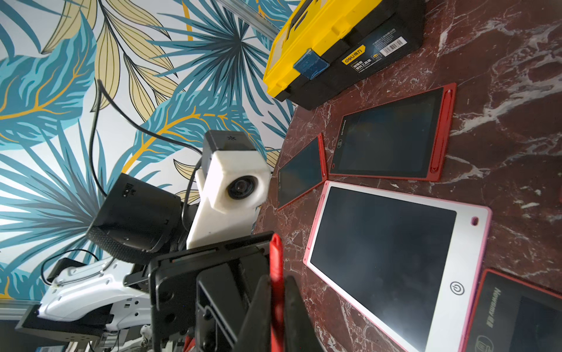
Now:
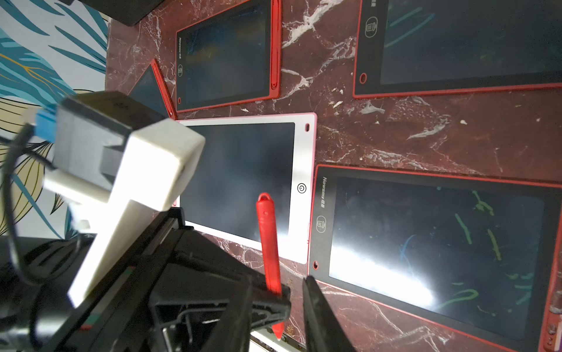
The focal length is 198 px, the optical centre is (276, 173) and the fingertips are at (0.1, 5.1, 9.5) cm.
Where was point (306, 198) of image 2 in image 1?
[463, 303]
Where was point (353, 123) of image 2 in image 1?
[559, 235]
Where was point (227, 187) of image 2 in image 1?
[358, 253]
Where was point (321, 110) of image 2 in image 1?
[499, 206]
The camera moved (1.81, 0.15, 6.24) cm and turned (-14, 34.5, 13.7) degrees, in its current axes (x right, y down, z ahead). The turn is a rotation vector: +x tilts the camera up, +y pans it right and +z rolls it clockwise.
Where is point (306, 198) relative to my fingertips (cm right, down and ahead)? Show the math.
In image 1: (463, 303)
Lens distortion: small
With the camera's turn undone = (463, 303) rotated by (14, -34.5, -13.7) degrees = (312, 198)
Disparity in x = 312 - 306 = 6 px, too small to triangulate
Estimated depth ~ 26.4 cm
Right of the camera ~ 4.1 cm
Down from the camera ~ 3.1 cm
Offset = (right, down, depth) - fingertips = (4.1, 3.1, 26.4) - (0.1, 5.1, 9.5) = (4.0, -2.0, 16.9) cm
Is that point where the fingertips would close? no
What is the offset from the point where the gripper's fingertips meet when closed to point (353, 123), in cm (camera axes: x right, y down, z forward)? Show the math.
In image 1: (559, 235)
Lens distortion: small, but non-square pixels can throw off triangulation
Estimated depth ~ 23.9 cm
Right of the camera ~ 9.4 cm
Down from the camera ~ -5.6 cm
Offset = (right, down, depth) - fingertips = (9.4, -5.6, 23.9) - (0.1, 5.1, 9.5) = (9.3, -10.7, 14.4) cm
Is that point where the fingertips would close? no
